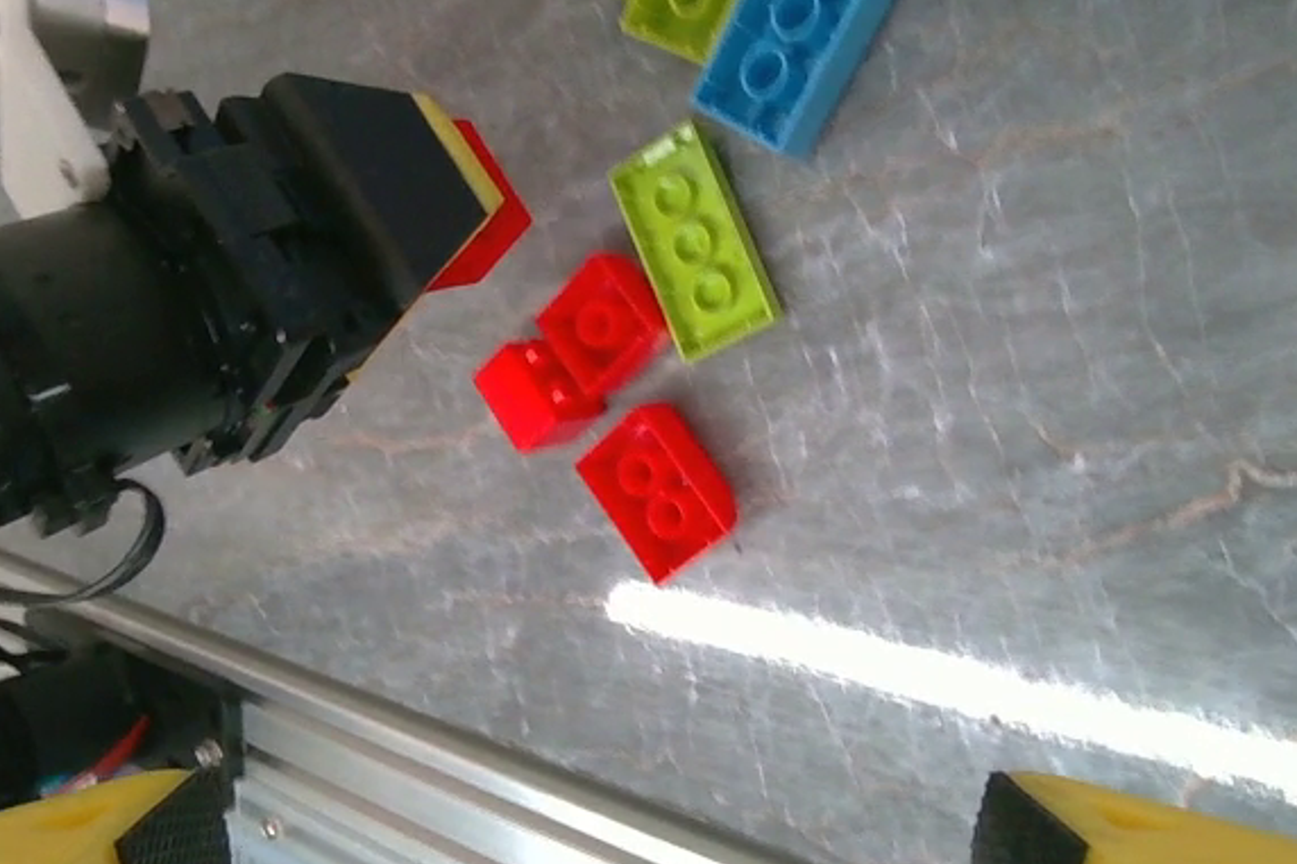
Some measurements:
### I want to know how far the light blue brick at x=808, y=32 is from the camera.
About 22.7 centimetres.

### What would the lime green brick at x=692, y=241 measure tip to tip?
About 6.4 centimetres.

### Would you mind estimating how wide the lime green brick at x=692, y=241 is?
About 3.4 centimetres.

